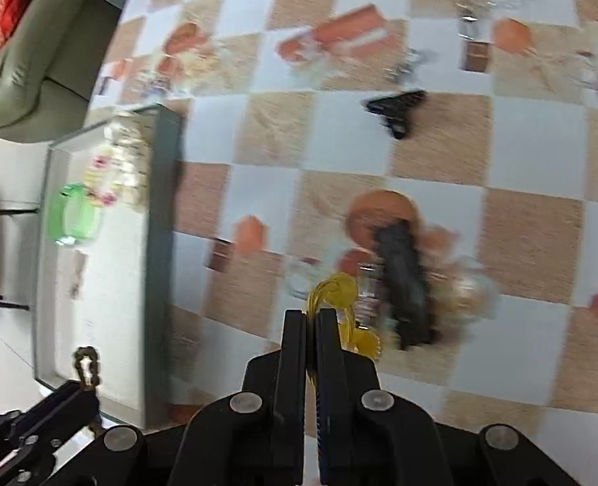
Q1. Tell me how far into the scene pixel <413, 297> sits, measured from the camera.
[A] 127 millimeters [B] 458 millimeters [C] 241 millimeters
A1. C

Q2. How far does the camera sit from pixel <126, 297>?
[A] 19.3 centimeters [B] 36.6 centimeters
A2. B

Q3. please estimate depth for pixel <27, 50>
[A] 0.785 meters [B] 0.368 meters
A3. A

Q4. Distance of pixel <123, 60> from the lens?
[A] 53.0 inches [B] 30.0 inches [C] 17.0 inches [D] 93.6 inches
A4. C

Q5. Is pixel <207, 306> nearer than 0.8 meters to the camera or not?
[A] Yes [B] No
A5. A

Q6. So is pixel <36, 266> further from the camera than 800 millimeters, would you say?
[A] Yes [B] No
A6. B

